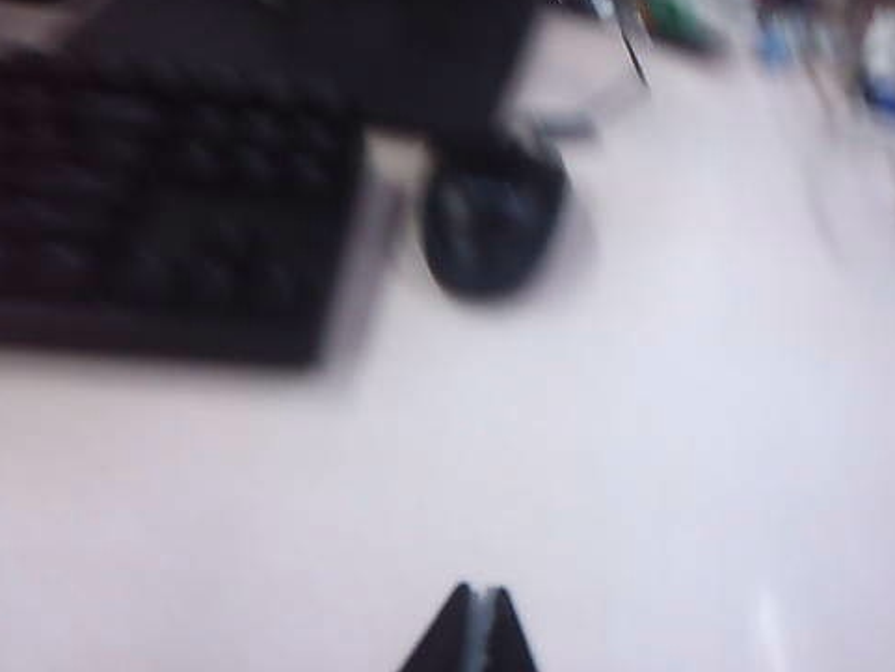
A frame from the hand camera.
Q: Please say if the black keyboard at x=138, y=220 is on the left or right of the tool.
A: left
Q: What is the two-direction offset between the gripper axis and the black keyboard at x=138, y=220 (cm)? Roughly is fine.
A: 14 left / 5 down
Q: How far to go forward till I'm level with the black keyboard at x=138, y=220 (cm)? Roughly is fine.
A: 20
